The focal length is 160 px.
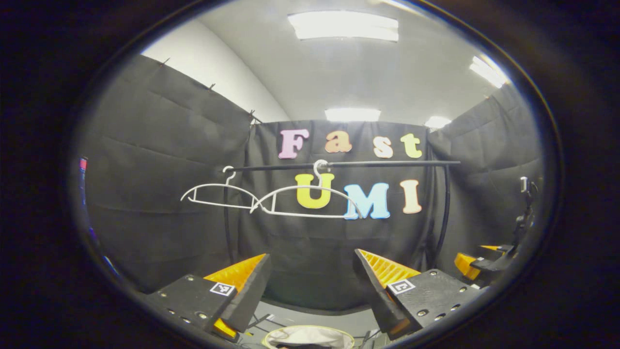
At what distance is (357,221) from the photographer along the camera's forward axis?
1.076m

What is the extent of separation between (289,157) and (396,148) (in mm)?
965

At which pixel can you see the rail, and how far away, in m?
[362,164], 0.489 m

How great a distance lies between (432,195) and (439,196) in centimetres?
6.8

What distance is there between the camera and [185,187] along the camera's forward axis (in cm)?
79.9

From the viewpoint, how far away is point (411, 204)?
104.1cm

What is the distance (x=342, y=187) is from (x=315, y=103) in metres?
2.208

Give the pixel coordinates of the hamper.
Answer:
(310, 335)

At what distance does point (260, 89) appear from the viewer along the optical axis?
74.98 inches

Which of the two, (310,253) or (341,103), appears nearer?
(310,253)

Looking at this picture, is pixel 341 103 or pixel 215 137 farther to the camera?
pixel 341 103

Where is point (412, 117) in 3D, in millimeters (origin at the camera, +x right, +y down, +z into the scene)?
(2121, -1389, 2416)

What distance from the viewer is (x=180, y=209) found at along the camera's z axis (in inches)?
28.98

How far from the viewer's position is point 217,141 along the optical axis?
1.078 metres

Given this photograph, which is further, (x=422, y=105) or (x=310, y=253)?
(x=422, y=105)

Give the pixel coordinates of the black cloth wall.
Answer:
(160, 194)

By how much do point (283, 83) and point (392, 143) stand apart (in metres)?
1.995

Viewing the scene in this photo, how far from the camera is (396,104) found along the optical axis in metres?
2.209

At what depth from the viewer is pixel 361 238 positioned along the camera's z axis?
103.1 cm

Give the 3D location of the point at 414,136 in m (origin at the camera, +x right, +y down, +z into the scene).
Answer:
(1.001, -0.435, 1.171)
